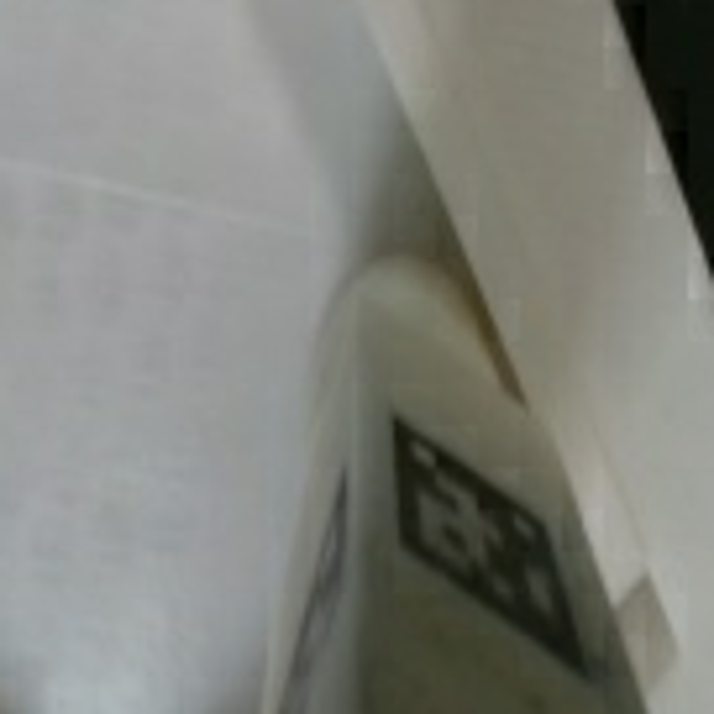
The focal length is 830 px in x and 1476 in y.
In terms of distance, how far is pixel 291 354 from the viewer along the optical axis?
143 millimetres

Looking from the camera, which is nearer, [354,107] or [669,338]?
[669,338]

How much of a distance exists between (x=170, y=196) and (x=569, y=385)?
67 millimetres

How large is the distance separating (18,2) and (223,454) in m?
0.05

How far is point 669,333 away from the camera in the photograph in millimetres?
115

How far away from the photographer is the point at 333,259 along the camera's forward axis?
0.460 feet

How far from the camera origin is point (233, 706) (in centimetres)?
15.4

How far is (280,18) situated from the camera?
0.13 m

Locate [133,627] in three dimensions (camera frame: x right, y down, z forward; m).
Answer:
(-0.040, 0.027, 0.151)

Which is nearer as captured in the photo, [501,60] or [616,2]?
[501,60]

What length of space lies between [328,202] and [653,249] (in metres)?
0.05

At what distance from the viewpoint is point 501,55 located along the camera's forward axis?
109 mm

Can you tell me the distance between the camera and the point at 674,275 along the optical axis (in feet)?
0.37

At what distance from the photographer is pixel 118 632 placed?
0.15m

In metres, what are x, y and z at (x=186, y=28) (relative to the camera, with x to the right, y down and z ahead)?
(-0.027, -0.029, 0.134)

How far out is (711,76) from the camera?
13.8cm

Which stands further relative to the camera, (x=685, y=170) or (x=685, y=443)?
(x=685, y=170)

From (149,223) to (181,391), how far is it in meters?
0.02

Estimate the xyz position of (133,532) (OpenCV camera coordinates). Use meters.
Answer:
(-0.039, 0.017, 0.148)
